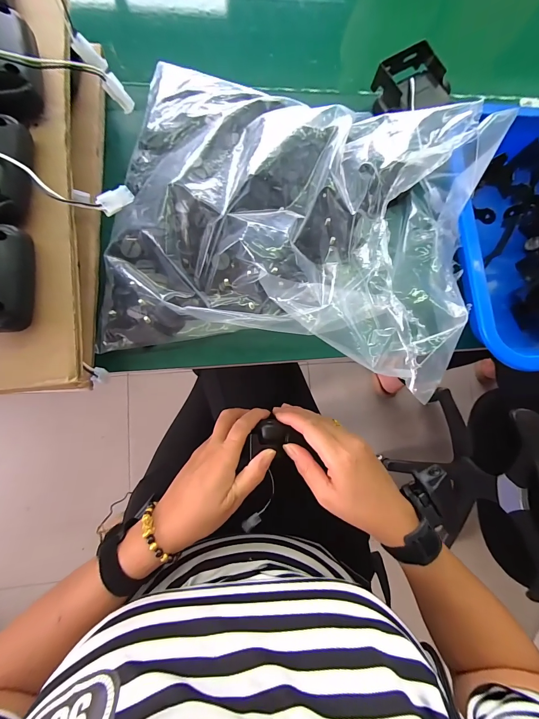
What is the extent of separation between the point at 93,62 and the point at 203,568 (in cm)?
48.2

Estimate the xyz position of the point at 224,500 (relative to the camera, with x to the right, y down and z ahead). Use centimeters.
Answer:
(-4.3, 13.4, 29.2)

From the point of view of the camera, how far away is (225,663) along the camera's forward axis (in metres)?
0.190

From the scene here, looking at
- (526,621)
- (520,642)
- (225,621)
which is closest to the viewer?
(225,621)

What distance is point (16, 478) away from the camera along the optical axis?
123.6 cm

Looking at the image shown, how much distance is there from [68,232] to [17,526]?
4.939 feet

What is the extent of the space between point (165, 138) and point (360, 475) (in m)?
0.356

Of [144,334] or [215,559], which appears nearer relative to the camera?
[144,334]

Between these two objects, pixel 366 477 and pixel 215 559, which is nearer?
pixel 366 477

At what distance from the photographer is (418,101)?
0.324 meters

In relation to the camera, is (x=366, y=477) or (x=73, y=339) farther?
(x=366, y=477)

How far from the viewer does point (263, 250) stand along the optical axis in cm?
24.4

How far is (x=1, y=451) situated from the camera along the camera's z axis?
3.950ft

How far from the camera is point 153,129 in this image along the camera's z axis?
0.288 metres

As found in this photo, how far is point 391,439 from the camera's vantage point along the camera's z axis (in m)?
1.045

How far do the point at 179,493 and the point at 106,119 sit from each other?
14.74 inches

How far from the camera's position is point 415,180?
0.268 m

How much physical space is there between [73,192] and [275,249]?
0.548ft

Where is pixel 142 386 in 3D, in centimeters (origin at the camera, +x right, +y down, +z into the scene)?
(-42.9, 9.2, 103.6)

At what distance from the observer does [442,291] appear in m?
0.291

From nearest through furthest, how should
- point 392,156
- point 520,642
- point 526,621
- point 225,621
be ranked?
point 225,621 → point 392,156 → point 520,642 → point 526,621

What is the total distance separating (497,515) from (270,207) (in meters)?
0.674

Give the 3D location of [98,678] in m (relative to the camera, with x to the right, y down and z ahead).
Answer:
(-0.103, 0.191, 0.184)
